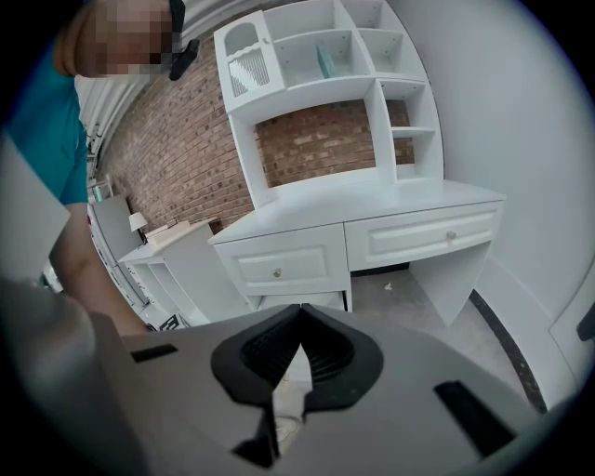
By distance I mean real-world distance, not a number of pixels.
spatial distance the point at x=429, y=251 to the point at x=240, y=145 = 88.1 centimetres
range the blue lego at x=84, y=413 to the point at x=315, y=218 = Not in frame
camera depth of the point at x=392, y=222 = 30.5 centimetres
